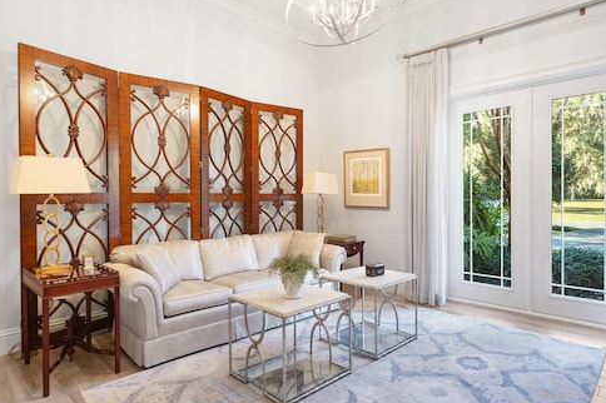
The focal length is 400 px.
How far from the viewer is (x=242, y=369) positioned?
9.47 ft

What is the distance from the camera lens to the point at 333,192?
199 inches

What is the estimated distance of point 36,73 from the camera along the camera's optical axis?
329 cm

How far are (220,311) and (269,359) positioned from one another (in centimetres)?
63

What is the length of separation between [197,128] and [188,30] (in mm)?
1139

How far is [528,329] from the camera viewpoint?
140 inches

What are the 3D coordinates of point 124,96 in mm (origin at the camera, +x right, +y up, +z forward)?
(-1639, 967, 3798)

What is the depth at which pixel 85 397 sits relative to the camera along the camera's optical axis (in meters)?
2.59

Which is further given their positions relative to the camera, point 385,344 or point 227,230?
point 227,230

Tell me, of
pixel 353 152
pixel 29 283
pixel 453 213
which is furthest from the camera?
pixel 353 152

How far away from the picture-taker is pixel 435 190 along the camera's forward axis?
4.42 metres

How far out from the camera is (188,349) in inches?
126

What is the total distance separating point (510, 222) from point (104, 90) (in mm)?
4202

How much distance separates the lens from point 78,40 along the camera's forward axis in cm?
371

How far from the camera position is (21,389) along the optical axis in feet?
8.93

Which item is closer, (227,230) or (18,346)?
(18,346)

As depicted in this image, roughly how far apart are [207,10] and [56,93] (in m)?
2.00

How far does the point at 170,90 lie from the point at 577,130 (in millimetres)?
4014

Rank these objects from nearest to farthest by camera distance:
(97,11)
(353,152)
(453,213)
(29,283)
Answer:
(29,283) < (97,11) < (453,213) < (353,152)

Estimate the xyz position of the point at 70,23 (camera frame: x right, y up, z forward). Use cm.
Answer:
(-205, 158, 367)

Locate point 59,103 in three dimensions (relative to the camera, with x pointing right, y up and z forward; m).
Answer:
(-2.09, 0.85, 3.58)

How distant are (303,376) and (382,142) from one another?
3268 mm

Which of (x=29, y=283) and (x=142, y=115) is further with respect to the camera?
(x=142, y=115)
